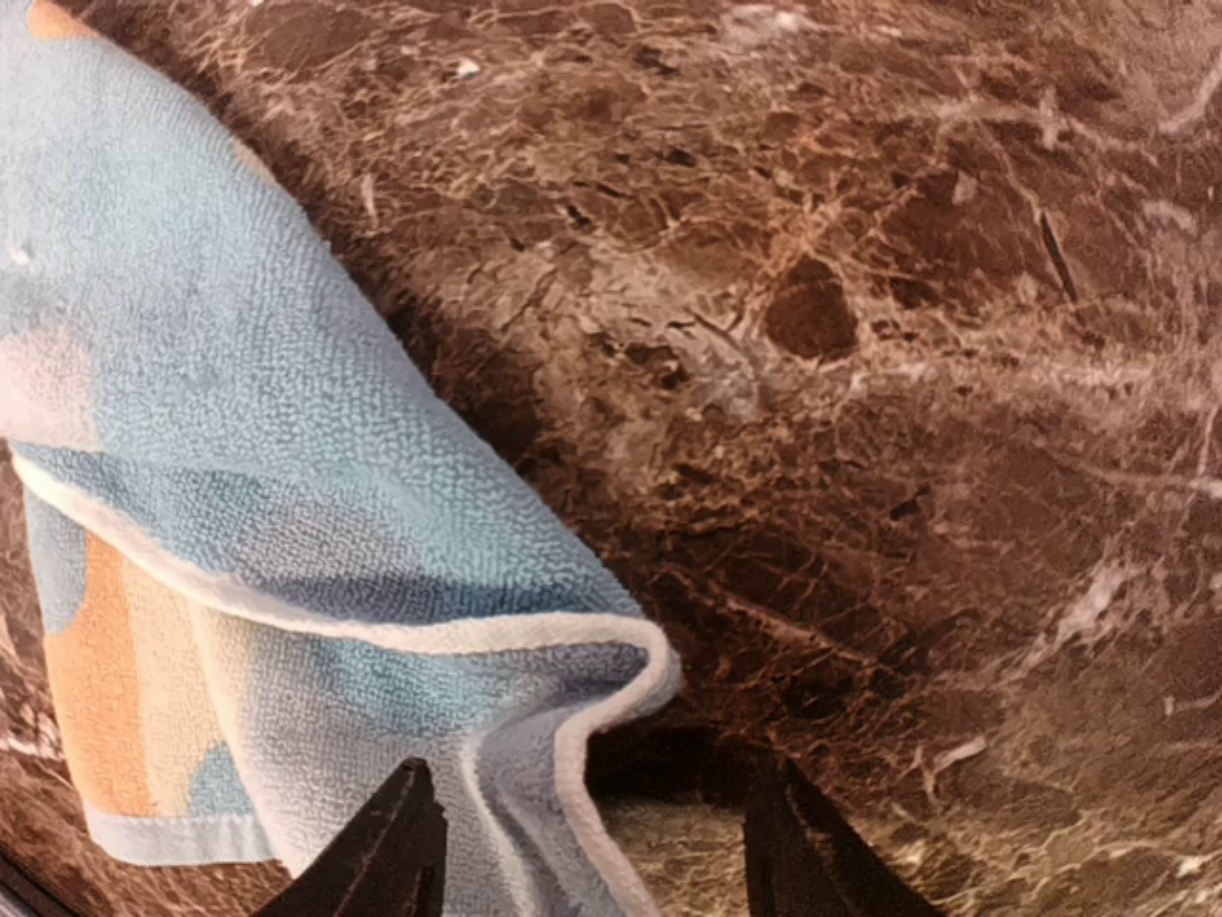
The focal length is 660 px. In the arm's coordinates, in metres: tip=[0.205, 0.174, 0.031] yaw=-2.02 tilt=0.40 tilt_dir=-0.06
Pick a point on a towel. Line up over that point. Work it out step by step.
Towel: at (302, 587)
Going straight down, the gripper lands at: (614, 728)
Offset right in the image ≈ -0.053 m
Offset up in the image ≈ 0.029 m
Image right, in the arm's axes = (cos(yaw), sin(yaw)) = (cos(-2.02), sin(-2.02)) = (-0.434, -0.901)
Image up, in the arm's axes = (-sin(yaw), cos(yaw)) = (0.901, -0.434)
Move = offset right × image right + offset up × image up = -0.053 × (-0.434, -0.901) + 0.029 × (0.901, -0.434) = (0.049, 0.035) m
Goal = tip + move = (0.205, 0.174) + (0.049, 0.035) = (0.254, 0.209) m
Length of the move = √(0.049² + 0.035²) = 0.060 m
Lined up before the move (within 0.02 m)? 0.060 ≥ 0.02, so no
